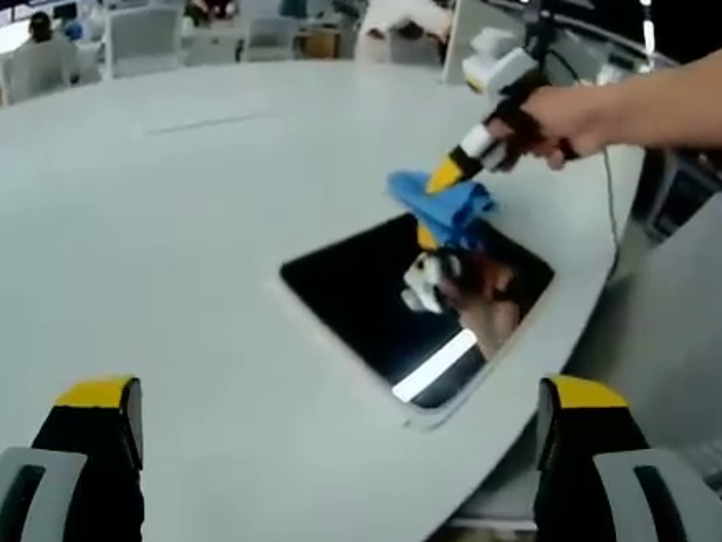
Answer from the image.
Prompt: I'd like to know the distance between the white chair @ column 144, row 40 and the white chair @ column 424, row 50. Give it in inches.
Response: ~59.4 inches

